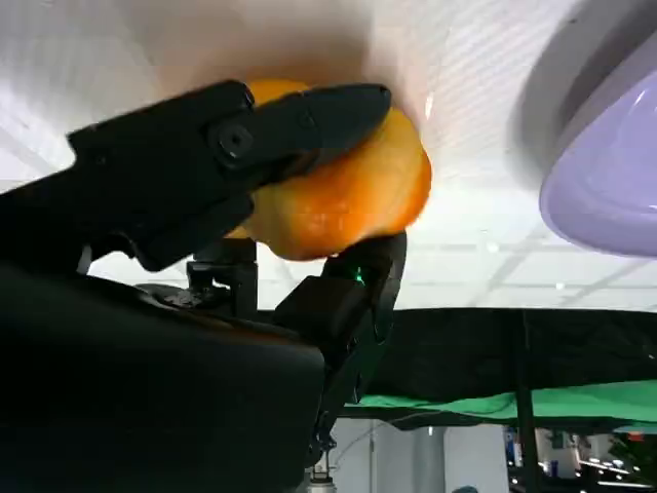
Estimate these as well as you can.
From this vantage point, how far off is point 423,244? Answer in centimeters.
26.1 centimeters
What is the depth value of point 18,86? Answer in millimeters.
140 millimeters
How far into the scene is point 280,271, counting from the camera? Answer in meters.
0.345 meters
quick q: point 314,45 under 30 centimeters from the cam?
yes
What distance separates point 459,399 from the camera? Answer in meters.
0.658 meters
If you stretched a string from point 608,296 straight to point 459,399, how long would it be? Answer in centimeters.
36.7 centimeters
